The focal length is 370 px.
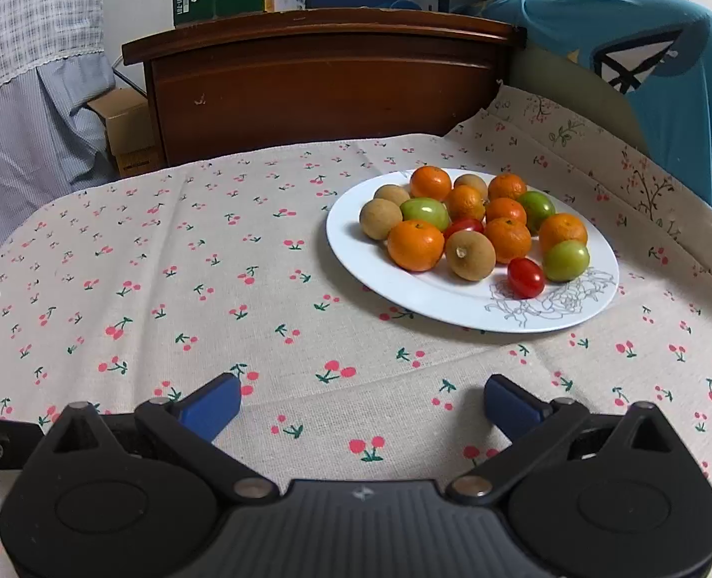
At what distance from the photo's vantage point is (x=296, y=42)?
0.356 meters

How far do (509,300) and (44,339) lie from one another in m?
0.285

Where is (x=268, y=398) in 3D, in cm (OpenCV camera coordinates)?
(-3.8, 4.8, 15.5)

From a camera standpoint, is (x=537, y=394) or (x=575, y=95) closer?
(x=537, y=394)

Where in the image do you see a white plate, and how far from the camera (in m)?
(407, 294), 0.190 m

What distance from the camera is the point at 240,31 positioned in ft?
1.075

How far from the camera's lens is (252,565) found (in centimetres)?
3.8

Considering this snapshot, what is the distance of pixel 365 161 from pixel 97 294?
281mm

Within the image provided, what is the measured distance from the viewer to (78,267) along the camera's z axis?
9.21 inches

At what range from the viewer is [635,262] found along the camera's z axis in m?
0.234

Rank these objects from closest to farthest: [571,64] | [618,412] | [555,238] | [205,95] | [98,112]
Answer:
[618,412] < [555,238] < [571,64] < [205,95] < [98,112]

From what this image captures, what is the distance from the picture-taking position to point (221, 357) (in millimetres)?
173

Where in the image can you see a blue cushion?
[666,70]

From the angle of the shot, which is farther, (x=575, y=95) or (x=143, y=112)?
(x=143, y=112)

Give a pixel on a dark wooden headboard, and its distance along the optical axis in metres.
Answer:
(317, 79), 0.390 metres

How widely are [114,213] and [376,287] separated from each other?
0.908ft

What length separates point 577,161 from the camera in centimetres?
29.1

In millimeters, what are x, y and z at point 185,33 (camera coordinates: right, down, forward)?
(-196, -291, 318)

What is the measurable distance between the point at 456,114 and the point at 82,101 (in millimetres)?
600

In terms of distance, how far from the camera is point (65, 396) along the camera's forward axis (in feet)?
0.473
